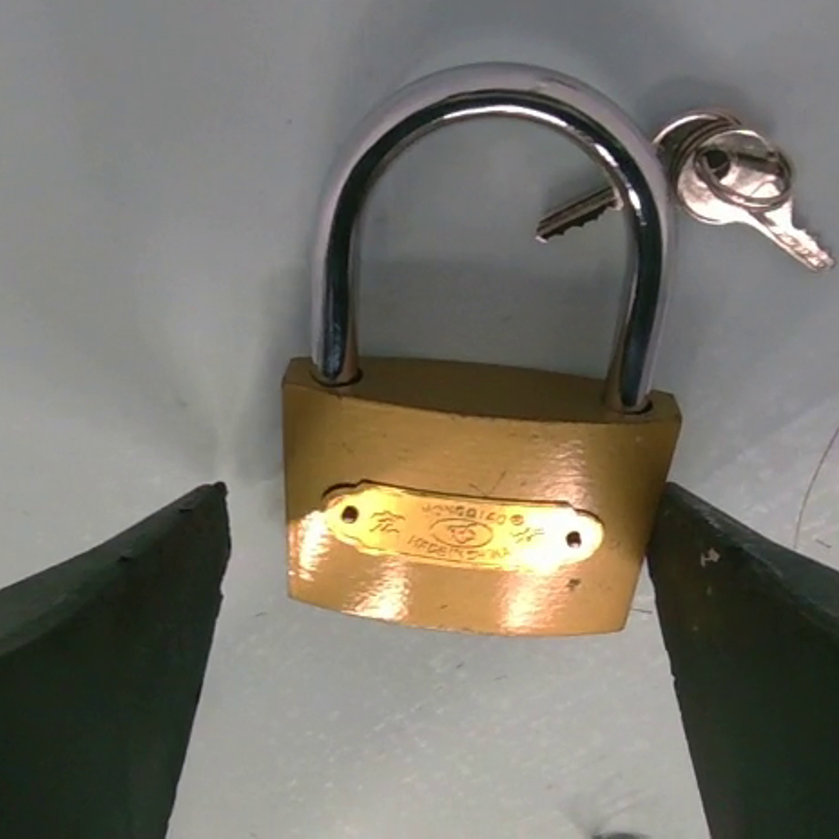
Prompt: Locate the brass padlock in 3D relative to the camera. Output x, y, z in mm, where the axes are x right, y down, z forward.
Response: (6, 11, 128)

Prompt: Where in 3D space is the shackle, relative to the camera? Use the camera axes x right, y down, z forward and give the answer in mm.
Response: (5, -43, 106)

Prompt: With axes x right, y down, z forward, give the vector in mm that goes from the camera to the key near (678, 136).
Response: (35, -39, 114)

